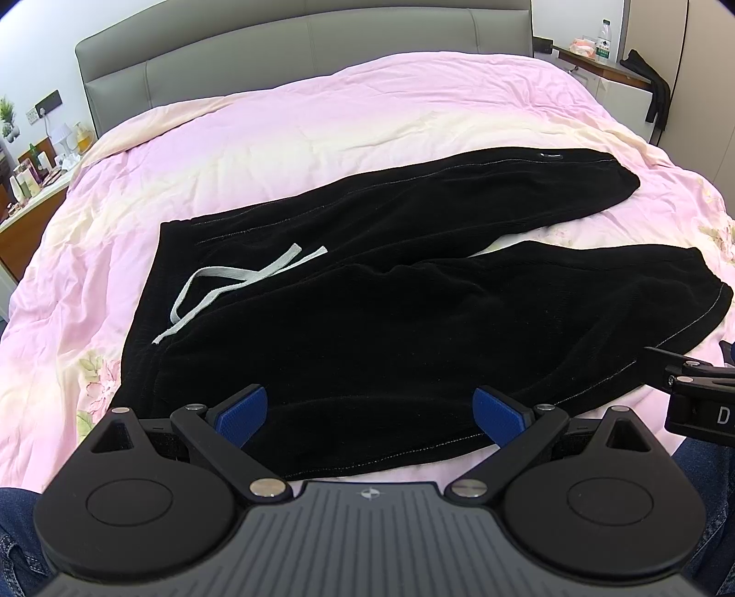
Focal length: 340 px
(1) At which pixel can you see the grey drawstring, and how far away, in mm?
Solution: (230, 280), 405 mm
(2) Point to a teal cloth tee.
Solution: I can't tell, because I don't see any teal cloth tee.
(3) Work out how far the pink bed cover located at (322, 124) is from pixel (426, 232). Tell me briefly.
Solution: Just about 415 mm.
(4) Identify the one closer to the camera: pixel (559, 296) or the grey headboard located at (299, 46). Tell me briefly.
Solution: Looks like pixel (559, 296).
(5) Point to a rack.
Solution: I don't see the rack anywhere in the frame.
